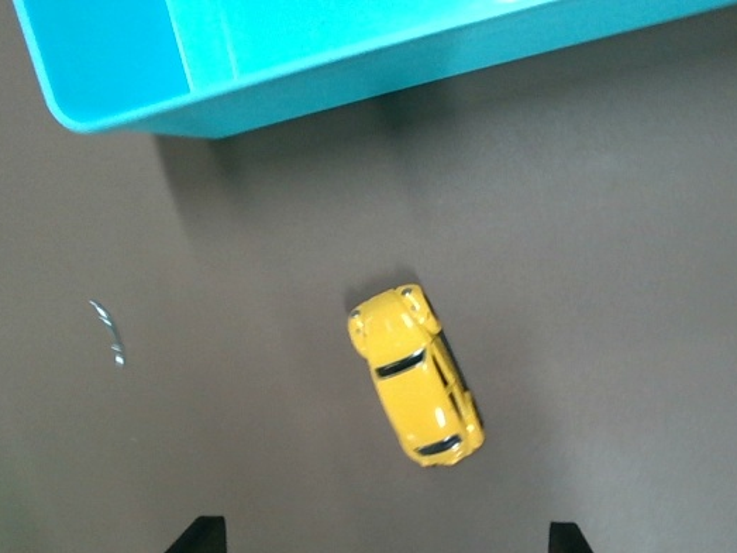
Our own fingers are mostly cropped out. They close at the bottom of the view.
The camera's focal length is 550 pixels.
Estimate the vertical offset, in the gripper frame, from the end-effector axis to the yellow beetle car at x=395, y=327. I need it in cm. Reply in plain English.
The TCP, moving up or down in the gripper frame to center on the yellow beetle car at x=395, y=327, needs to go 6 centimetres up.
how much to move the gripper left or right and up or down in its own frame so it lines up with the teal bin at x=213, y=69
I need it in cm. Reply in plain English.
To line the gripper up with the teal bin at x=213, y=69 in its own frame, it should move 10 centimetres left and 20 centimetres up.
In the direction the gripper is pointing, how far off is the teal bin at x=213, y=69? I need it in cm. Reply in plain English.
For the fingertips to be even with the teal bin at x=213, y=69, the arm must advance 15 centimetres.
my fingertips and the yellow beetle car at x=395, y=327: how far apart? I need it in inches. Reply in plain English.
The yellow beetle car at x=395, y=327 is located 6 inches from the end effector's fingertips.
